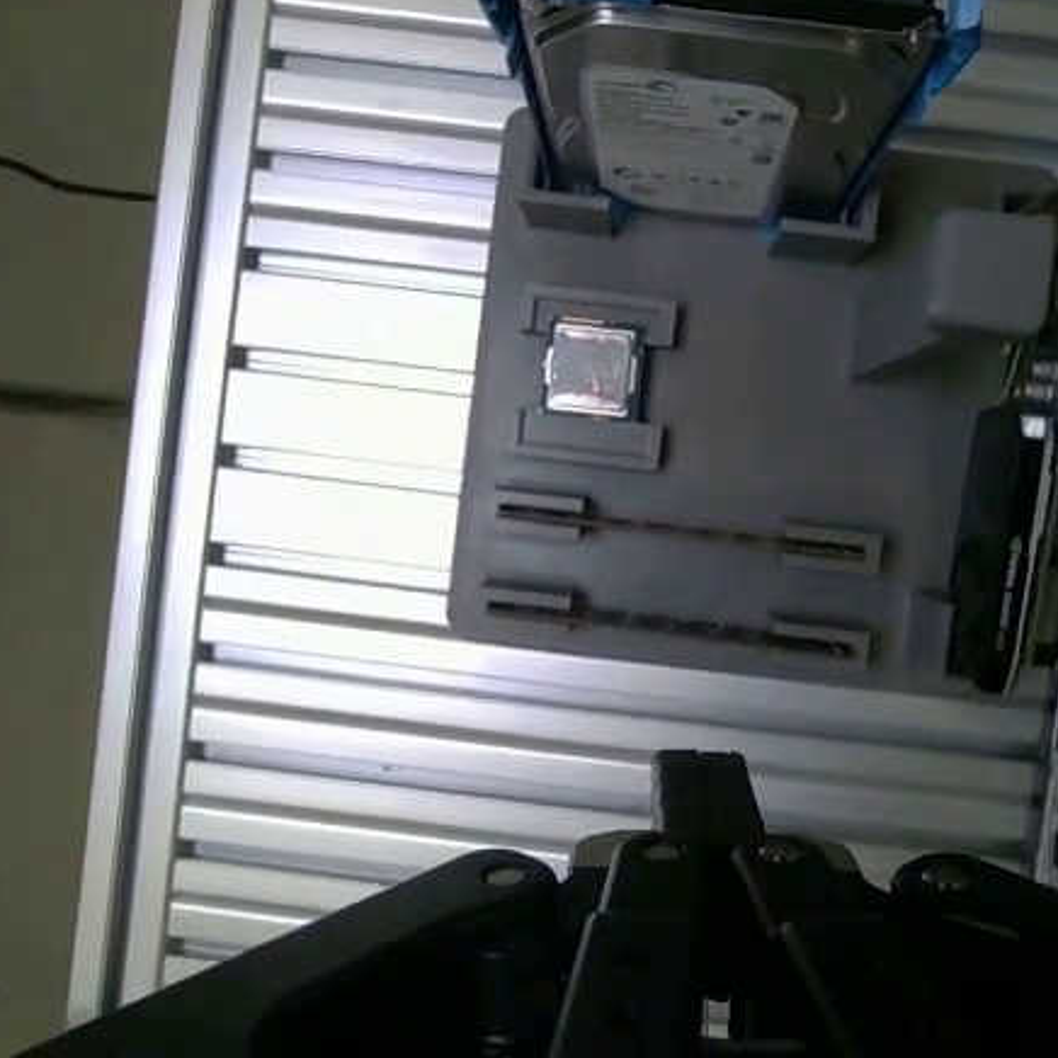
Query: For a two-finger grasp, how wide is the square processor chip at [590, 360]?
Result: 1.4 inches
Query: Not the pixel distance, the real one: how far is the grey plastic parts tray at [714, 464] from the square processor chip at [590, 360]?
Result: 2.4 inches
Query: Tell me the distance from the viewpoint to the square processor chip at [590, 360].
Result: 14.1 inches
